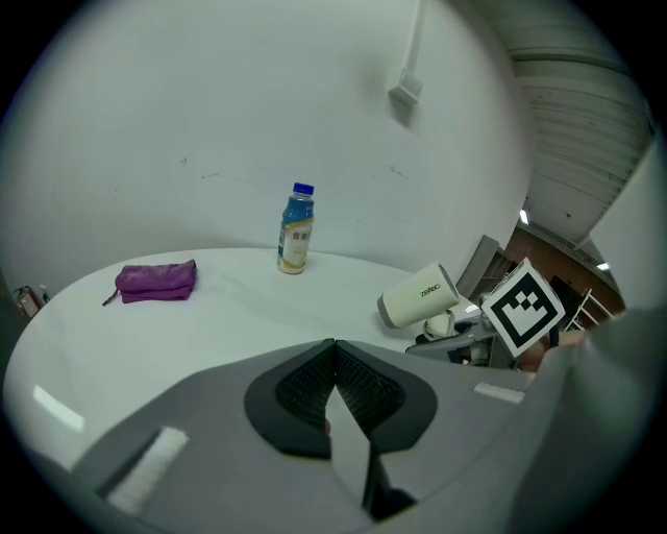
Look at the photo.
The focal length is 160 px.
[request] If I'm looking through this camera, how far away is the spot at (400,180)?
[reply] Looks like 477 mm.
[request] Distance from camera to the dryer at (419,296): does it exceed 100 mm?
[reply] yep
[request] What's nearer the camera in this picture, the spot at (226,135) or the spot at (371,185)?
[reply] The spot at (226,135) is closer.
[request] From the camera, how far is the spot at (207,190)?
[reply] I'd say 318 mm.
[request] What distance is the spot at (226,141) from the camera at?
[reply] I'd estimate 278 mm.
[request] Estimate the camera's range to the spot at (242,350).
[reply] Looks like 183 mm.
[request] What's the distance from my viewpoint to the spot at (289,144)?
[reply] The depth is 332 mm.
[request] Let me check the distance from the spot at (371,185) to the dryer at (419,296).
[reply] Straight line: 390 mm.
